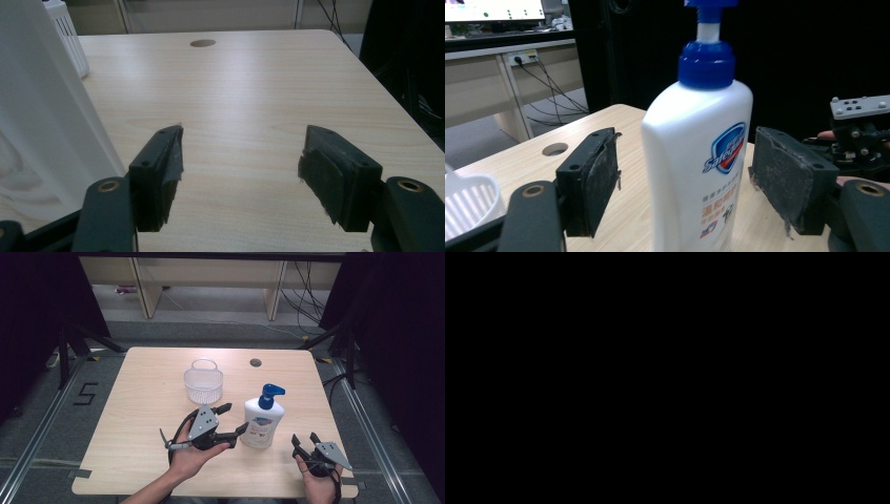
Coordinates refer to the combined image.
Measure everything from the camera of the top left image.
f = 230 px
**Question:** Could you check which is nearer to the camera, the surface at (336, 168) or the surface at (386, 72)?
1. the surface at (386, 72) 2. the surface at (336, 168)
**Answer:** 2

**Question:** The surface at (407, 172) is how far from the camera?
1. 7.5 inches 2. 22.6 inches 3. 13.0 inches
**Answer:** 1

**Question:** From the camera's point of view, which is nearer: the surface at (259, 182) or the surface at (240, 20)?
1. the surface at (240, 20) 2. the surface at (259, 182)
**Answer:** 2

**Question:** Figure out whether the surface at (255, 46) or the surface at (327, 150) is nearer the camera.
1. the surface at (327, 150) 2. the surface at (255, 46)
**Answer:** 1

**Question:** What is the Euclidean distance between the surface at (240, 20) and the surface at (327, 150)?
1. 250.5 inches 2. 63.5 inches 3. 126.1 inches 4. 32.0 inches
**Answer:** 2

